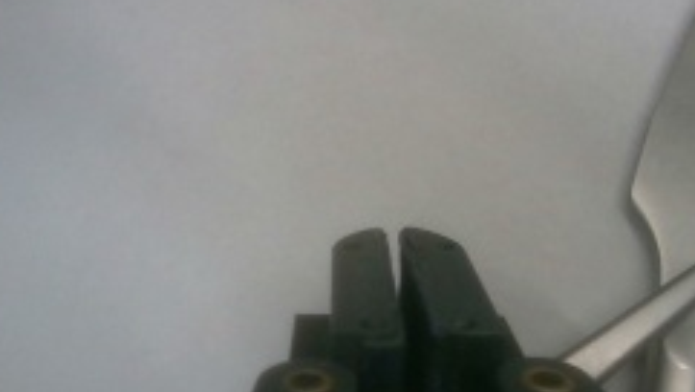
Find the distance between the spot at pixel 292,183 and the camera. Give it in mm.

It's 145 mm away.

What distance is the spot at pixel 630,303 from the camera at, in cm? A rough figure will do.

13 cm from the camera.

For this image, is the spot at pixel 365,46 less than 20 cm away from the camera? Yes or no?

yes

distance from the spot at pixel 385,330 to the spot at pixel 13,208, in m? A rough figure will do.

They're about 0.11 m apart.

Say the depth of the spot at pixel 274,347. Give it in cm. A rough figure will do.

Close to 13 cm.

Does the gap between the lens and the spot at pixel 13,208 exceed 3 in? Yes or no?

yes

